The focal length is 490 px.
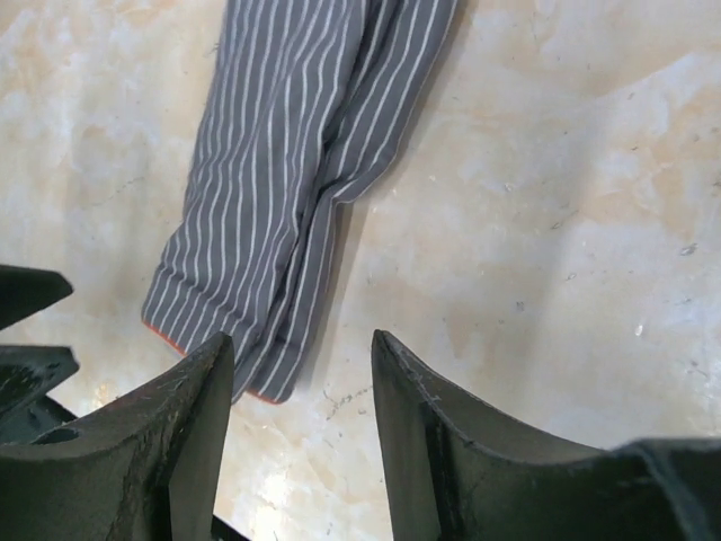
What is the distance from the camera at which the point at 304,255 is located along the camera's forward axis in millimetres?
192

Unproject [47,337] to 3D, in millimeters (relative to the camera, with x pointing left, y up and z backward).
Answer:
(208, -45, -304)

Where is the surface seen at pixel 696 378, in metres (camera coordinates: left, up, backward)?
(-0.100, -0.032, -0.154)

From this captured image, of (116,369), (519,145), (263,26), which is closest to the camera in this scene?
(519,145)

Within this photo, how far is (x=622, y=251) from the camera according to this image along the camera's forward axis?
0.523 ft

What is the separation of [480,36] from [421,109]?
0.030 m

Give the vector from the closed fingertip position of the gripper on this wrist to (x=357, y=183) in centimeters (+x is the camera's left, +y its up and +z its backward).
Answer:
(-1.6, 5.4, -3.7)

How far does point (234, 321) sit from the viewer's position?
0.636 feet

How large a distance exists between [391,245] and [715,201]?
0.101 meters

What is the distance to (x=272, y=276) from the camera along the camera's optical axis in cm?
19.1

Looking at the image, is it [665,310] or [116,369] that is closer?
[665,310]

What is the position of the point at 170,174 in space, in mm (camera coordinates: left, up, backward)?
(98, 49, -242)

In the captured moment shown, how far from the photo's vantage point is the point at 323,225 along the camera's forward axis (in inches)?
7.42

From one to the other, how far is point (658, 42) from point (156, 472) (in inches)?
6.81

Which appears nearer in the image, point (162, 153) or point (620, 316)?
point (620, 316)

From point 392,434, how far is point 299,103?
0.413 feet

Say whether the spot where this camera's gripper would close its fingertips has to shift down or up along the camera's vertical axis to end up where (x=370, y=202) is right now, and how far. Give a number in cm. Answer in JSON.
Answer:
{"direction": "up", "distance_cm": 4.8}

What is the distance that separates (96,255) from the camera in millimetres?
274

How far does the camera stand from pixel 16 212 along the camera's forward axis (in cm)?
30.9

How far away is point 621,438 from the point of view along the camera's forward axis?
0.164 meters

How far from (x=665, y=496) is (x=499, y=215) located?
147 millimetres

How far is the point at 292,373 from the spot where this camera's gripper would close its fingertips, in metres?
0.059

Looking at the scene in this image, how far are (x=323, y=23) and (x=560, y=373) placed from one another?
0.152m

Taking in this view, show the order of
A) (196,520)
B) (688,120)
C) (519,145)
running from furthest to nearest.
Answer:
(519,145) → (688,120) → (196,520)

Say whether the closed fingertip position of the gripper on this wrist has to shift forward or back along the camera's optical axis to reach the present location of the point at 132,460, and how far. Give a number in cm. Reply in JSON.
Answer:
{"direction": "back", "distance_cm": 8.7}

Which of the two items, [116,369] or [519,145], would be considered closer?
[519,145]

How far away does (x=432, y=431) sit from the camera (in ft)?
0.260
